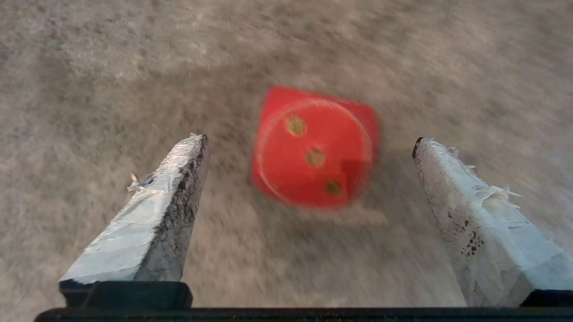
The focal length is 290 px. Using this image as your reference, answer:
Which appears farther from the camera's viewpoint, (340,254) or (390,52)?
(340,254)

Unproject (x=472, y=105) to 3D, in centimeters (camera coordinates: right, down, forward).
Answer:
(10.8, -3.3, 16.4)

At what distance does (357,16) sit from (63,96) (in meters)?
0.181

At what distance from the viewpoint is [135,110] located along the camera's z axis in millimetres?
174

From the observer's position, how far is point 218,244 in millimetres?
186

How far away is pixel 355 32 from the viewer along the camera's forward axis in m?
0.160

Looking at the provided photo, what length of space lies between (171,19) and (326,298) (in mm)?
197

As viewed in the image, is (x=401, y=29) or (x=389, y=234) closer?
(x=401, y=29)

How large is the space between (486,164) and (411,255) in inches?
2.81

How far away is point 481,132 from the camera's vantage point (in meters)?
0.166

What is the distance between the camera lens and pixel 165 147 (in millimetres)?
177

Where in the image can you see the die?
(315,150)

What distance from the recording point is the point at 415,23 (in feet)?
0.517

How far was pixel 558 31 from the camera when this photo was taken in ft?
0.508

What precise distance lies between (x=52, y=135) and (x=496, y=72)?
0.880 feet

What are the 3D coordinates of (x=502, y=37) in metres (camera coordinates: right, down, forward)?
(0.120, -0.070, 0.157)

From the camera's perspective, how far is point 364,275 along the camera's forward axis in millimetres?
185
